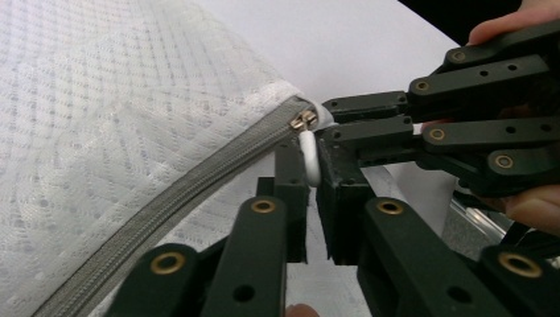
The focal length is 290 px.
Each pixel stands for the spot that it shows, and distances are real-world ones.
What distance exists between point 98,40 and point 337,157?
161 millimetres

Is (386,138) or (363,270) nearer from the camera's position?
(363,270)

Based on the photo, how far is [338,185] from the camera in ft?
0.248

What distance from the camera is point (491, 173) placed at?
0.327 ft

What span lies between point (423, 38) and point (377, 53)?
88 millimetres

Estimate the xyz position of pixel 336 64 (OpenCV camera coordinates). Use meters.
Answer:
(0.045, -0.076, 0.231)

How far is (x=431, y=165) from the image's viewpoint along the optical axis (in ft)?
0.390

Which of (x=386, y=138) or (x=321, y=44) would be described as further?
(x=321, y=44)

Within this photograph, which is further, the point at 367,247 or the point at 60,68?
the point at 60,68

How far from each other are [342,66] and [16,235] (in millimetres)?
220

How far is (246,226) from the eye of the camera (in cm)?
6.5

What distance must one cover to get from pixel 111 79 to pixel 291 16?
0.514 ft

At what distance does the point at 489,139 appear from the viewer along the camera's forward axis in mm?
103

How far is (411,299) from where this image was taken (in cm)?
5.0

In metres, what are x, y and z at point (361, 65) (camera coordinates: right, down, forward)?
(0.068, -0.079, 0.241)

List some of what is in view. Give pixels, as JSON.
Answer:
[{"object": "metal slider", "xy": [304, 120]}]

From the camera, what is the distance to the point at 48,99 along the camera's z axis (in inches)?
5.48

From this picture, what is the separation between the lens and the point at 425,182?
0.199 metres
